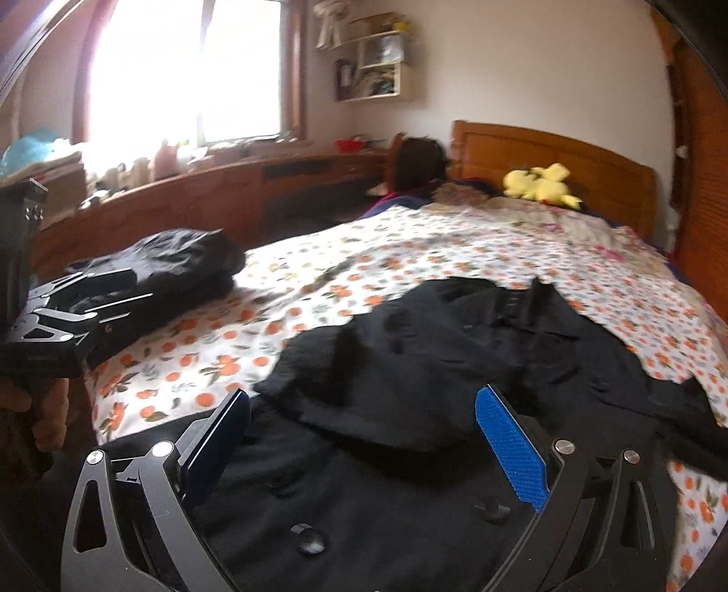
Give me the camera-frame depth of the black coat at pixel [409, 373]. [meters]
Roughly 0.292 m from the viewpoint.
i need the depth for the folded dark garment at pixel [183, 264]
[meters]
The depth is 0.404 m.
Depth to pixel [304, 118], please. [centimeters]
I'd say 163.2 cm.
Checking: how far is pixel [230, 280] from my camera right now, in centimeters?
50.6 cm, roughly.
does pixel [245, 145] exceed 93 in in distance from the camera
No.
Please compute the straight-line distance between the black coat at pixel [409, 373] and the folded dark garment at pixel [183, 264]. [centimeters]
Roughly 40.5 cm.
